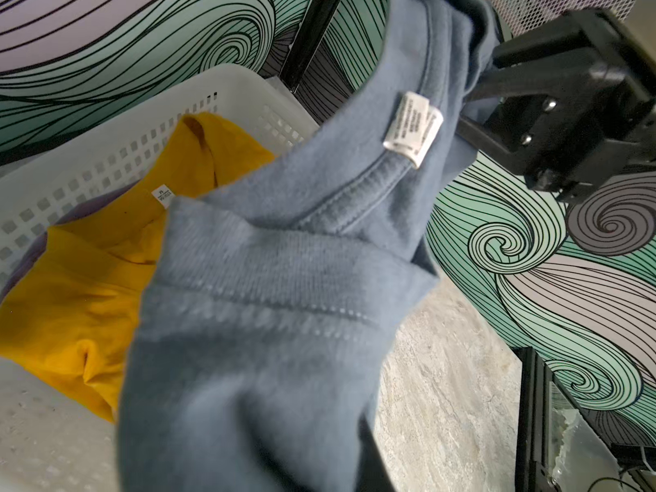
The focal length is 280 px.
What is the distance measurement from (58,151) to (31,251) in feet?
0.221

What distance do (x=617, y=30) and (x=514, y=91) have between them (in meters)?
0.071

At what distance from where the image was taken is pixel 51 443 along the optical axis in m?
0.194

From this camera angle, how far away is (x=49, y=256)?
18.3 cm

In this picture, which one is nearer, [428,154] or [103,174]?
[428,154]

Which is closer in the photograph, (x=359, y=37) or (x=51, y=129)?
(x=51, y=129)

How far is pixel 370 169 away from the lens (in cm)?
9.9

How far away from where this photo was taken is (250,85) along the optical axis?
30.6 cm

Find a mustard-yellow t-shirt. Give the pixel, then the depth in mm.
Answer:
(74, 299), 188 mm

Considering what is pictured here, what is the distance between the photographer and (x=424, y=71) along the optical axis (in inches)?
4.72

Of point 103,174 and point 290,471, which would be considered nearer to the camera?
point 290,471

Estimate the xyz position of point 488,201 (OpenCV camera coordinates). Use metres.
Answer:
(0.283, -0.073, 0.492)

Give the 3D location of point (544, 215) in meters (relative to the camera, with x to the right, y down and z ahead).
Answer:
(0.358, -0.047, 0.463)

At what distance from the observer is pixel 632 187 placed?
39.5cm

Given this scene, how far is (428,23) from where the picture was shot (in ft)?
0.448

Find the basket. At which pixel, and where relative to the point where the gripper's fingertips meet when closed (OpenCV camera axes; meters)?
(105,140), offset (-0.158, -0.122, 0.099)

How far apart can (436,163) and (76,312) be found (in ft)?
0.787

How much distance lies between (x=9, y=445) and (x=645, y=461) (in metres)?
1.002

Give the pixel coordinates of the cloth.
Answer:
[275,299]

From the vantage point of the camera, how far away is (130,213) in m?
0.230
